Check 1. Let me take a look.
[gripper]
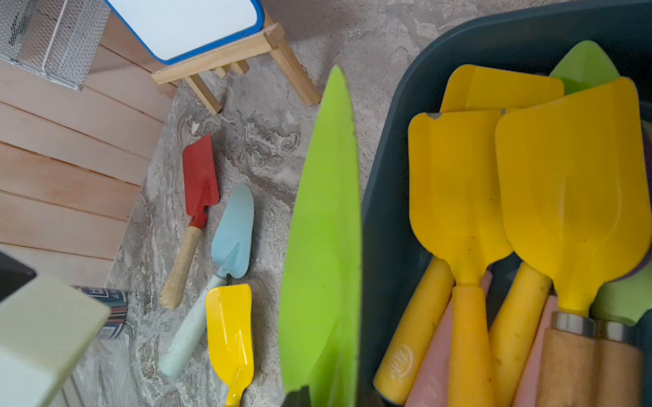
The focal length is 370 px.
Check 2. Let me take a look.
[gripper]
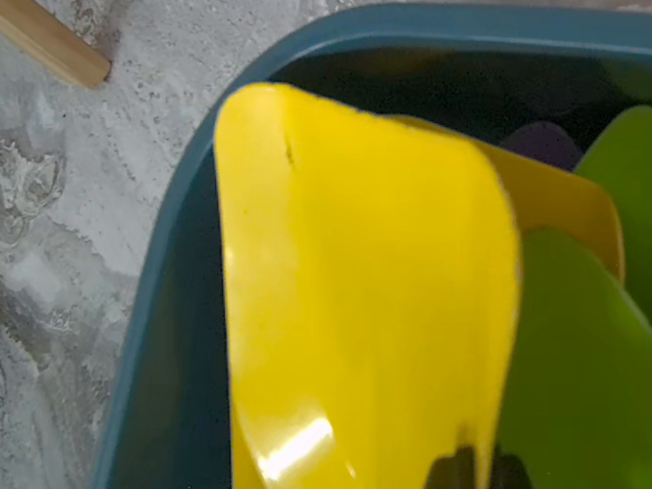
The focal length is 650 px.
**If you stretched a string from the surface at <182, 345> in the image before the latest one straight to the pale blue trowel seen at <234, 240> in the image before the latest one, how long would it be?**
approximately 11cm

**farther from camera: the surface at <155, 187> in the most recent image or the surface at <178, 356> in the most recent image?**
the surface at <155, 187> in the most recent image

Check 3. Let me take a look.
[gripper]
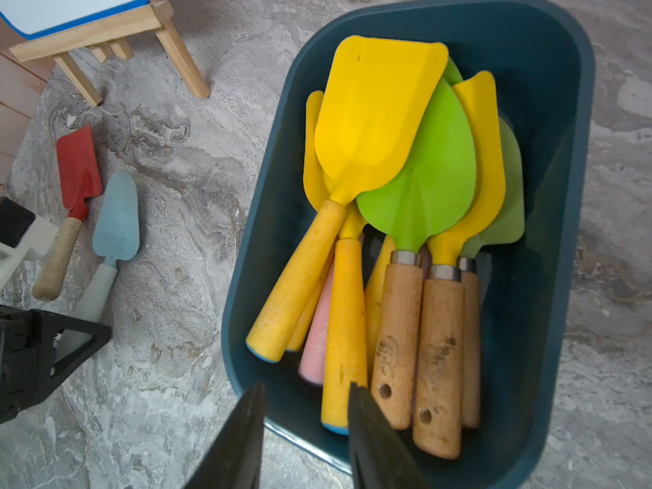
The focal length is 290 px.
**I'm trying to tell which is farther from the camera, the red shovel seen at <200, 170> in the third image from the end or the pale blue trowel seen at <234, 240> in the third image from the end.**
the red shovel

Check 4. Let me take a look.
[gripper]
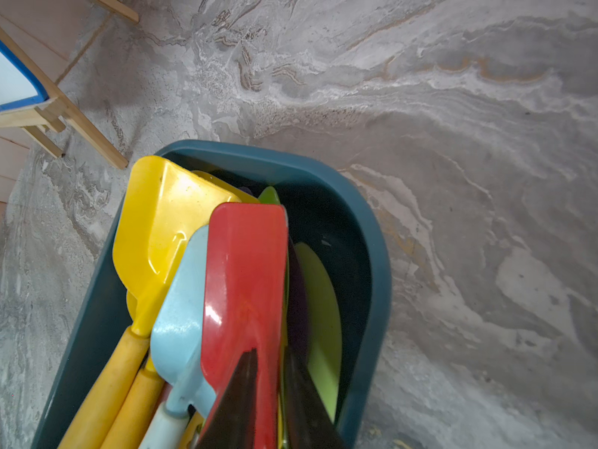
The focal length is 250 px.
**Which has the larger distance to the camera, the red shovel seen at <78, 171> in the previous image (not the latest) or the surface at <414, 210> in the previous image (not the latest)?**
the red shovel seen at <78, 171> in the previous image (not the latest)

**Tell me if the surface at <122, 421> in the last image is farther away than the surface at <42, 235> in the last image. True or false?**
false

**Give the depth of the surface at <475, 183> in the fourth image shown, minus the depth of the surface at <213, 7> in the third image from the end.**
-10cm

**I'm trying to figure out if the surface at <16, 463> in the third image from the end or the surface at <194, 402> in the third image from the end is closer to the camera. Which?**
the surface at <194, 402> in the third image from the end

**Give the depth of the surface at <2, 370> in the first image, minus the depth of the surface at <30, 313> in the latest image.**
-22cm

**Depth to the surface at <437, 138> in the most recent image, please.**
approximately 15cm

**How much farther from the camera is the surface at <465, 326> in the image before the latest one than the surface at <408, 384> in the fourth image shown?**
4cm

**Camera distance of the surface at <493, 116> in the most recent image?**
approximately 14cm

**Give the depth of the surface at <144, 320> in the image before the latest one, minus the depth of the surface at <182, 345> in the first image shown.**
-10cm

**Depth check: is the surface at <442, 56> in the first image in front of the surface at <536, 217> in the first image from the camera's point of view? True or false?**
false

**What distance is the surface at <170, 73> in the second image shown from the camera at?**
approximately 25cm

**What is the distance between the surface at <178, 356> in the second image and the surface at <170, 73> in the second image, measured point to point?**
approximately 14cm

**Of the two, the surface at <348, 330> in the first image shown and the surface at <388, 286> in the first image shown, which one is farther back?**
the surface at <388, 286> in the first image shown

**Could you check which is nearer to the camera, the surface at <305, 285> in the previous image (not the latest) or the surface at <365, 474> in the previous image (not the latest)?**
the surface at <365, 474> in the previous image (not the latest)

